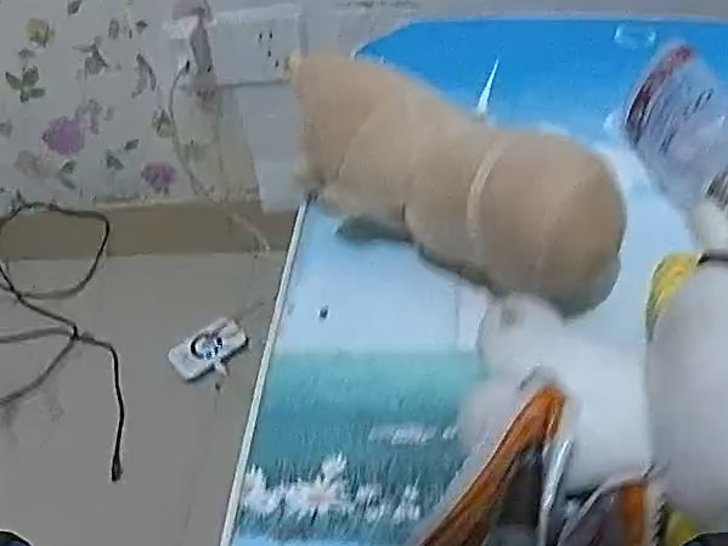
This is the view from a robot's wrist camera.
Input: Suppose a light puff of air blows the tan plush slightly toward the camera's left. Do the tan plush and the plastic bottle at (697, 125) end up closer together or further apart? Return JSON.
Output: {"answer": "further apart"}
Input: Moving the tan plush only sideways to close the gap with the plastic bottle at (697, 125), does it go right or left? Return JSON.
Output: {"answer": "right"}
